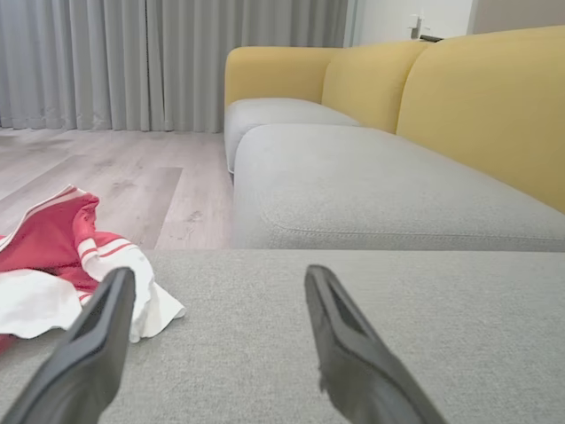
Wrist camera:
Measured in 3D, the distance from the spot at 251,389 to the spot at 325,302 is 18.4 centimetres.
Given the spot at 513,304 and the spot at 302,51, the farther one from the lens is the spot at 302,51.
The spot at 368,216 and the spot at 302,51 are 243.3 centimetres apart.
